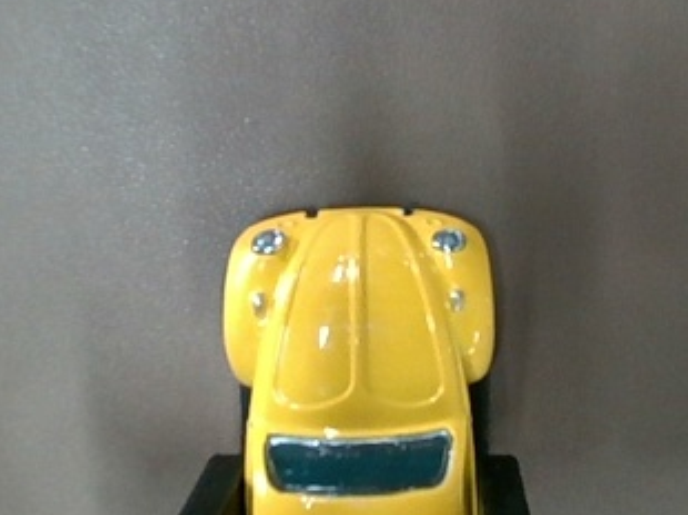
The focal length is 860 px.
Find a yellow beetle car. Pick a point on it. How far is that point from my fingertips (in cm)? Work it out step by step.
Where the fingertips would meet: at (361, 501), depth ≈ 16.4 cm
Yellow beetle car: at (356, 305), depth ≈ 14.0 cm
Forward = object depth - fingertip depth = 14.0 - 16.4 = -2.4 cm
Right of the fingertips ≈ 0.1 cm
Down from the fingertips ≈ -4.1 cm
Distance = √(forward² + right² + down²) = √((-2.4)² + 0.1² + (-4.1)²) = 4.8 cm
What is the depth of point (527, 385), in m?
0.167
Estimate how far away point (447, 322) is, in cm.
14.3
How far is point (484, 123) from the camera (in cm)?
16.3
